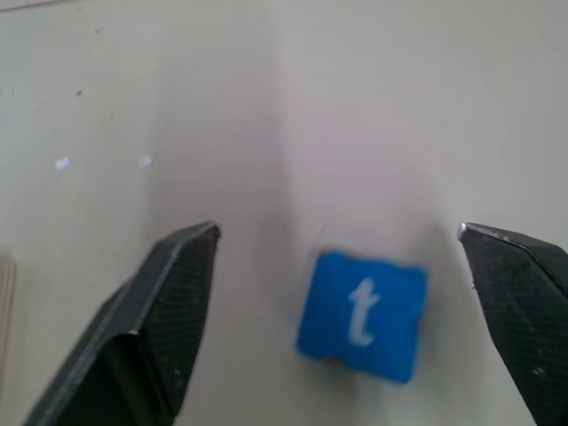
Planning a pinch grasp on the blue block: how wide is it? Something like 1.2 in.
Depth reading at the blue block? Looks like 3.7 in.
